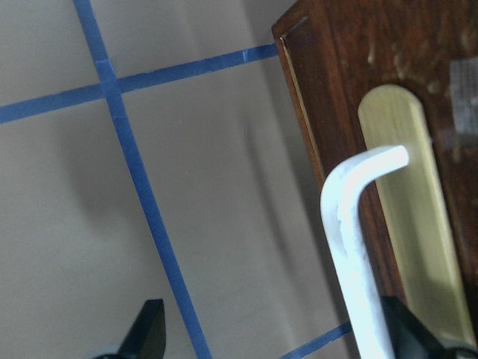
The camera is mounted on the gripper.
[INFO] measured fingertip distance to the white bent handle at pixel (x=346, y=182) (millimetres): 69
